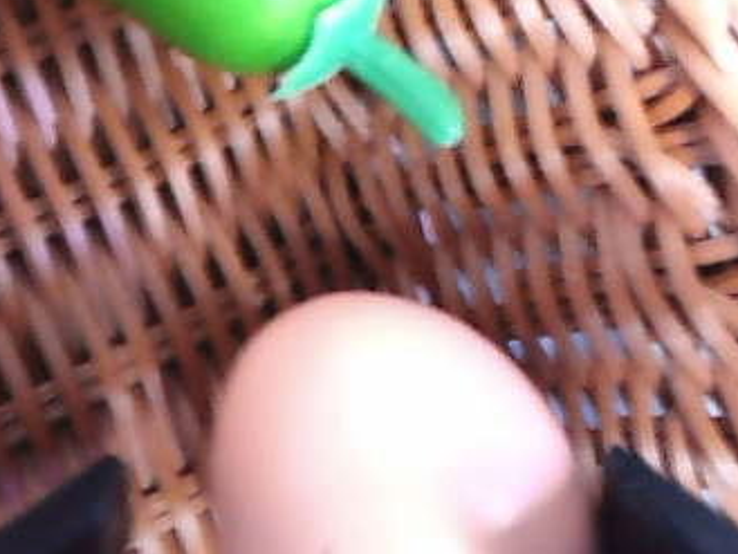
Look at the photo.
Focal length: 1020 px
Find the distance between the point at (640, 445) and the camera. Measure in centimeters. 13.7
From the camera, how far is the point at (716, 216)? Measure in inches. 4.7
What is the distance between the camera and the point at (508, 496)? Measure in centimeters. 10.8
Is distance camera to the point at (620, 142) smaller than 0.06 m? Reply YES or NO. NO.
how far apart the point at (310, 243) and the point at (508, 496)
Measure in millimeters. 55
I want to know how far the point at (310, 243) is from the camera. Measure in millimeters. 150
